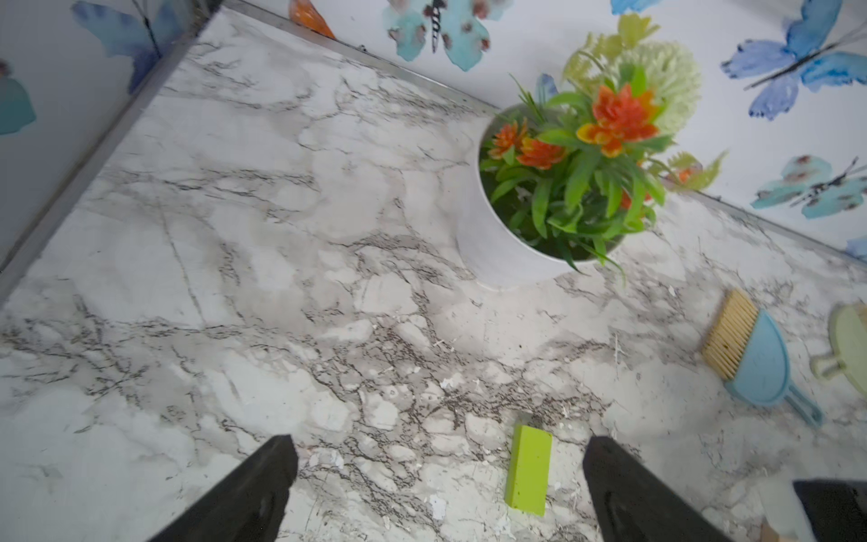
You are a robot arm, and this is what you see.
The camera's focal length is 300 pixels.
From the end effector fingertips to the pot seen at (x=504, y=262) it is 0.159 m.
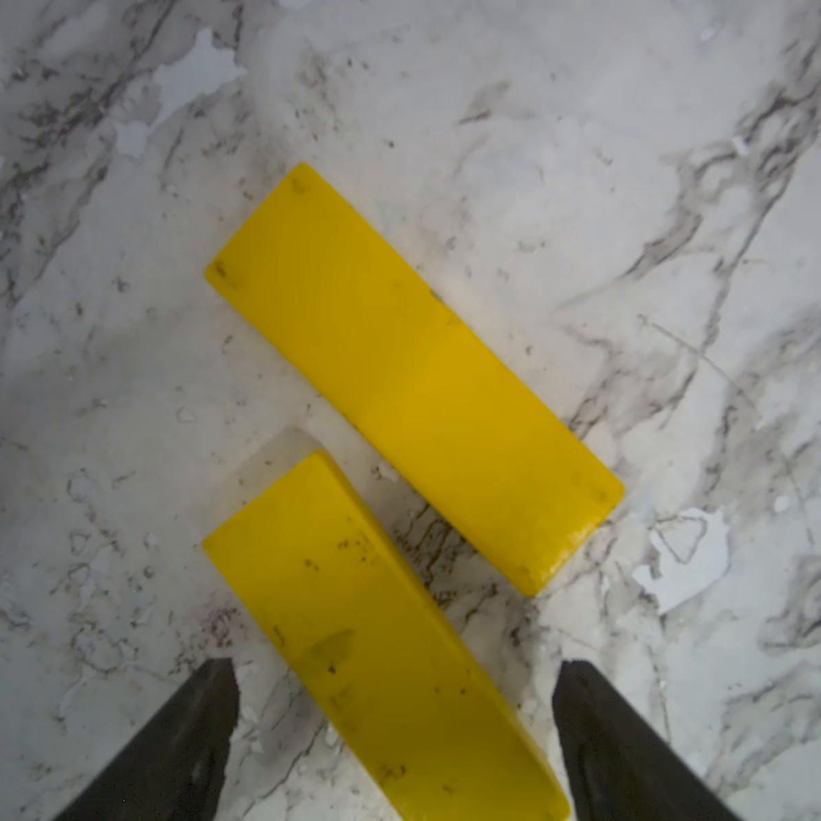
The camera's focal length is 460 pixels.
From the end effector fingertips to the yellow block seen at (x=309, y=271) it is 0.079 m.
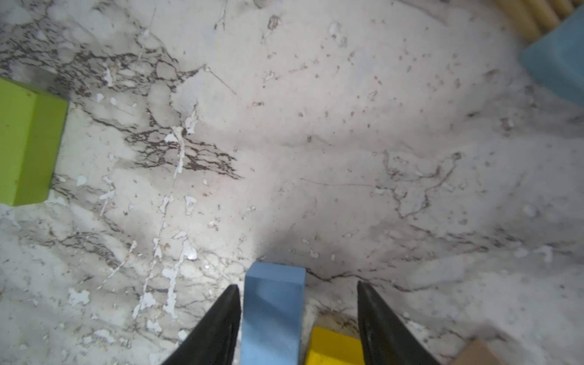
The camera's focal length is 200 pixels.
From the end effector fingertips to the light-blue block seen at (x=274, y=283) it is 0.011 m.
